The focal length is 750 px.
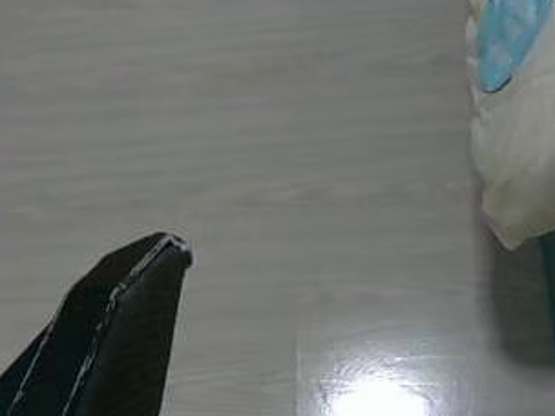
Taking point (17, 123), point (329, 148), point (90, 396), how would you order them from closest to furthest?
point (90, 396) → point (329, 148) → point (17, 123)

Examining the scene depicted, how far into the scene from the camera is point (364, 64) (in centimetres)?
94.8

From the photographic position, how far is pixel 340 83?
943 millimetres

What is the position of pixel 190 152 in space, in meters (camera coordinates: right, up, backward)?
(-0.106, 0.069, -0.938)

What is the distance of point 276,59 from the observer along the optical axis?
3.200 ft

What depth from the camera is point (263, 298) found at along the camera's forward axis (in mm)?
843

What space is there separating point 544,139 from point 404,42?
20.44 inches

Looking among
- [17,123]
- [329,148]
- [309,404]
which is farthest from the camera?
[17,123]

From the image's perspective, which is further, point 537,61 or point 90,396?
point 537,61

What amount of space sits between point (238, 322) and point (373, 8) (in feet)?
1.49

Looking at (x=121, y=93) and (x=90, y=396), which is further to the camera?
(x=121, y=93)

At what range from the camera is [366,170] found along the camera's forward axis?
88.8cm

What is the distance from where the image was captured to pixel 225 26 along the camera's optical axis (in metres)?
1.01

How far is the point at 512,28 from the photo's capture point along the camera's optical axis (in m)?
0.51

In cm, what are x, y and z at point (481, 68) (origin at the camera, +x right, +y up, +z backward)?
(15.7, 10.8, -55.9)

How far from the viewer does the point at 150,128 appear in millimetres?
965

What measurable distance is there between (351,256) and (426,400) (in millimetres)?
178

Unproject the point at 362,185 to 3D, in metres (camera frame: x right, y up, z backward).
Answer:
(0.102, 0.027, -0.881)

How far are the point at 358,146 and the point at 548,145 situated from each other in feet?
1.46

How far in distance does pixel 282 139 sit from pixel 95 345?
2.778ft

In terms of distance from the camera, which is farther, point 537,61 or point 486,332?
point 486,332

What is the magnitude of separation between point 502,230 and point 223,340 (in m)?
0.39

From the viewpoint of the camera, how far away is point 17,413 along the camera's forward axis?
74 mm
